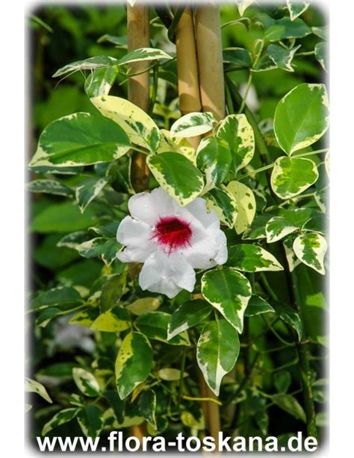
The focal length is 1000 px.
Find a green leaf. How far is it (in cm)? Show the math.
Pixel: (80, 142)
Endpoints: (37, 148), (126, 135)
Span in pixels = √((126 − 37)² + (148 − 135)²) = 90 px
Physical span ≈ 5.2 cm
Distance from the camera = focal length × physical span ÷ span in pixels = 1000 × 5.2 ÷ 90 = 57.8 cm
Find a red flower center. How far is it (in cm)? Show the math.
Pixel: (172, 233)
Endpoints: (155, 228), (190, 238)
Span in pixels = √((190 − 155)² + (238 − 228)²) = 36 px
Physical span ≈ 2.2 cm
Distance from the camera = focal length × physical span ÷ span in pixels = 1000 × 2.2 ÷ 36 = 61.1 cm
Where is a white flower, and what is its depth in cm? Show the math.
Pixel: (170, 241)
Endpoints: (124, 218), (222, 263)
Span in pixels = √((222 − 124)² + (263 − 218)²) = 108 px
Physical span ≈ 6.5 cm
Distance from the camera = focal length × physical span ÷ span in pixels = 1000 × 6.5 ÷ 108 = 60.2 cm
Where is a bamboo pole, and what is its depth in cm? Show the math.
Pixel: (187, 67)
Endpoints: (184, 9), (193, 146)
Span in pixels = √((193 − 184)² + (146 − 9)²) = 137 px
Physical span ≈ 9.0 cm
Distance from the camera = focal length × physical span ÷ span in pixels = 1000 × 9.0 ÷ 137 = 65.7 cm
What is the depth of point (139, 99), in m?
0.67
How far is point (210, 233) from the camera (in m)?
0.60
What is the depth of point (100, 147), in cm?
57.9
